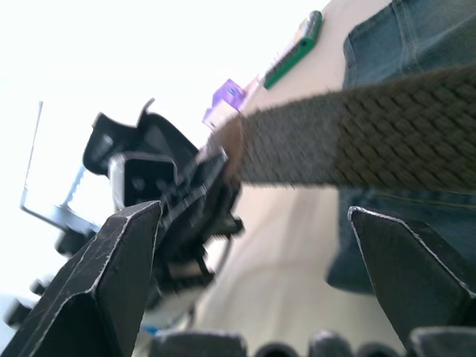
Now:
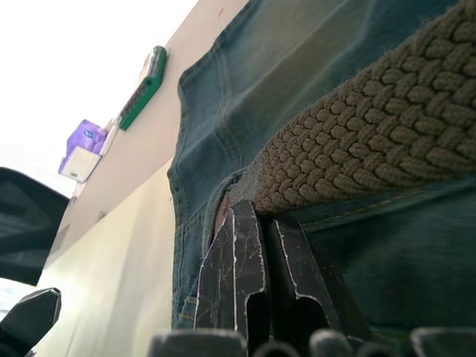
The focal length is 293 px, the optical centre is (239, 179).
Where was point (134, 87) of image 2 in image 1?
[286, 48]
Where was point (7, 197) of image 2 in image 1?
[154, 139]
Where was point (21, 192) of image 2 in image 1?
[164, 136]
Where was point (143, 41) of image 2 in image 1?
[293, 10]
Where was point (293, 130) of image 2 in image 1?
on the gripper
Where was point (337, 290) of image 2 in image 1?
on the gripper
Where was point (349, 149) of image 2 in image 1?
on the gripper
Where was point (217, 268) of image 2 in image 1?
on the gripper
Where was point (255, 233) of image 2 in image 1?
on the gripper
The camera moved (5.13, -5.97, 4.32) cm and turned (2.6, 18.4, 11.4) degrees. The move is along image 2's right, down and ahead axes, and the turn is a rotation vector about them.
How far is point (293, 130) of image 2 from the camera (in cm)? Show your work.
Match in image 1: it moves with the camera, so can't triangulate
Depth by eye ~ 7.8 cm
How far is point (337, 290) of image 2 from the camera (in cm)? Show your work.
Match in image 1: it moves with the camera, so can't triangulate
Depth by eye ~ 6.0 cm
